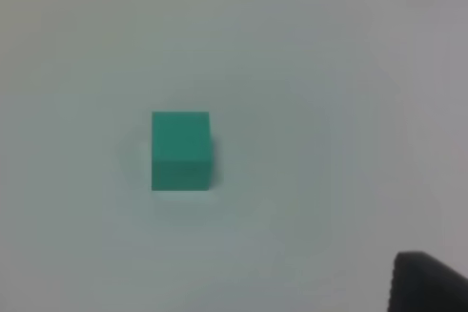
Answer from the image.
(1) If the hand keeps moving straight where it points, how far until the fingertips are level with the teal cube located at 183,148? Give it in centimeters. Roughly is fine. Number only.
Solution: 25
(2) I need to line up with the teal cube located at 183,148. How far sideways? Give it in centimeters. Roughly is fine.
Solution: right: 2
